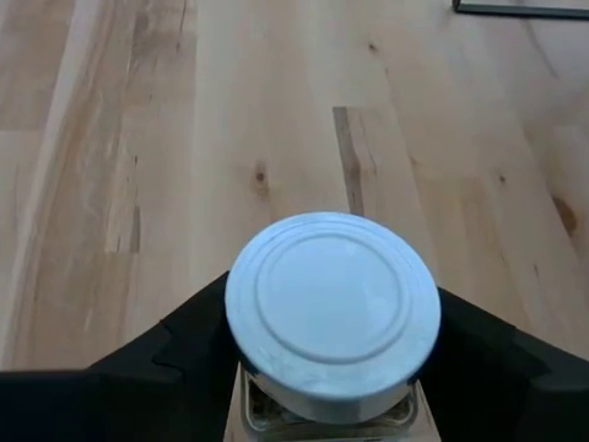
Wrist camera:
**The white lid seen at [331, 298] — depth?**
81 mm.

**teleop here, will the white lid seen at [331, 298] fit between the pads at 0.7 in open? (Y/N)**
N.

